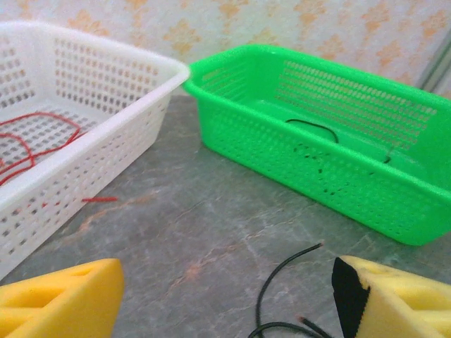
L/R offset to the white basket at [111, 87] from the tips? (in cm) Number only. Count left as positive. 15.6
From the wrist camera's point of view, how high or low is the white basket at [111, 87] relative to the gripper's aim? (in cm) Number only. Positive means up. 0.9
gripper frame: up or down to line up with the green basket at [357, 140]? down
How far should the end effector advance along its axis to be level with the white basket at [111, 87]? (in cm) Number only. 31.4
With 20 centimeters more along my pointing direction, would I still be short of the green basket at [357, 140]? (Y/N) Y
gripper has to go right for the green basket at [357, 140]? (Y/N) Y
